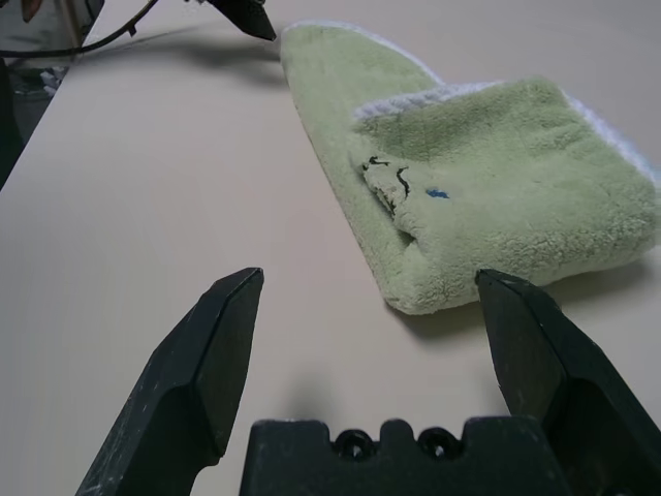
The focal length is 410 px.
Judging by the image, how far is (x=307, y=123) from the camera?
0.281 m

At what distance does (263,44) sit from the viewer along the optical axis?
0.407 meters

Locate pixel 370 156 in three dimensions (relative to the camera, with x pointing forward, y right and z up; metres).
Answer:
(0.201, 0.023, 0.046)

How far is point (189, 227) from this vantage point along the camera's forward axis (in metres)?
0.220

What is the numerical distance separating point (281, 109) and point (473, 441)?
292 mm

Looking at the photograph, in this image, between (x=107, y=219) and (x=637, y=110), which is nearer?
(x=107, y=219)

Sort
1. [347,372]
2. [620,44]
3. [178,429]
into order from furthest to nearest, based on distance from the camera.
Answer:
[620,44]
[347,372]
[178,429]

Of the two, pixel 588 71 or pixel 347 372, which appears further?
pixel 588 71

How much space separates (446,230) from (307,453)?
0.372ft

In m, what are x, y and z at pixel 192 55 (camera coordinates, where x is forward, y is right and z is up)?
(0.388, -0.126, 0.188)

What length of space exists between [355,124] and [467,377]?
0.133m

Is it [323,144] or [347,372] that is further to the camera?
[323,144]

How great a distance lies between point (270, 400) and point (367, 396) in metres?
0.037

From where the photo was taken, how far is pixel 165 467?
0.073 metres

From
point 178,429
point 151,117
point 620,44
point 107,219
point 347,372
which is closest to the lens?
point 178,429

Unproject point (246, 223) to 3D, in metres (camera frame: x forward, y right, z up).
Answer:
(0.223, -0.042, 0.014)

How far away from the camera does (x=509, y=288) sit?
0.338ft

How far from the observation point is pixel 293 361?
0.166 metres

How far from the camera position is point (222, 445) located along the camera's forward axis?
9.0cm

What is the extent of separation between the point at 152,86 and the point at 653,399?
38.3cm

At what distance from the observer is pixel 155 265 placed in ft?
0.657

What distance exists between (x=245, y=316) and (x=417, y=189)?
10.1 centimetres

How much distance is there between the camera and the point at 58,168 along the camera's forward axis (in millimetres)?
256
